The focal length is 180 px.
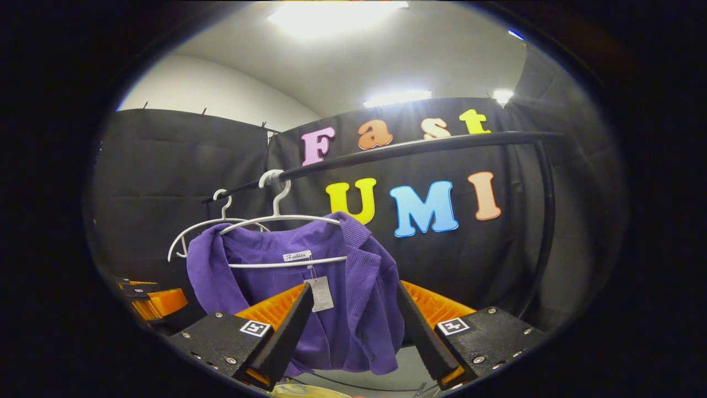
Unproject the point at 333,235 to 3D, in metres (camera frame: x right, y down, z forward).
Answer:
(-0.039, 0.070, 0.333)

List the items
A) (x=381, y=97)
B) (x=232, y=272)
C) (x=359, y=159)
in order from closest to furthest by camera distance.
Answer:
1. (x=359, y=159)
2. (x=232, y=272)
3. (x=381, y=97)

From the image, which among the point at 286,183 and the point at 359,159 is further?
the point at 286,183

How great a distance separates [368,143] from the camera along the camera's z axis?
3.761 ft

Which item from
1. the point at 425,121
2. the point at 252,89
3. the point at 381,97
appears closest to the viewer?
the point at 425,121

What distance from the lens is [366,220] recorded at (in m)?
1.10

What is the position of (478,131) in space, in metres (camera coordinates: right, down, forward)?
(0.822, -0.541, 0.873)

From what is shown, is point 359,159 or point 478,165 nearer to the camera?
point 359,159

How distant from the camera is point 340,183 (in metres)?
1.19

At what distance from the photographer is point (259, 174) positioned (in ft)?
4.23

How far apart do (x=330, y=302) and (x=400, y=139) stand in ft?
3.56

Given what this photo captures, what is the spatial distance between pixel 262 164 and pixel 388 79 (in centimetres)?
244.9

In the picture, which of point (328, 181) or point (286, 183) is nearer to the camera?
point (286, 183)

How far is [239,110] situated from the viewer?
1.38 metres

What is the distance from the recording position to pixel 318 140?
126.9 centimetres

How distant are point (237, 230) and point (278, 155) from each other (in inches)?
49.73

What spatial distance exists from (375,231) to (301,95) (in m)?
2.90

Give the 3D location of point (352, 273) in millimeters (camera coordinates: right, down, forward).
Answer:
(-4, 138, 289)

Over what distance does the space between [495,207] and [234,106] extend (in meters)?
2.50

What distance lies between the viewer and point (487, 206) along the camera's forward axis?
0.83 metres

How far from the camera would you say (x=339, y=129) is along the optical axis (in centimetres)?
123.3

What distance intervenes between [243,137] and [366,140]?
3.414 ft

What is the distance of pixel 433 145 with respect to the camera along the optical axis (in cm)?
18.7
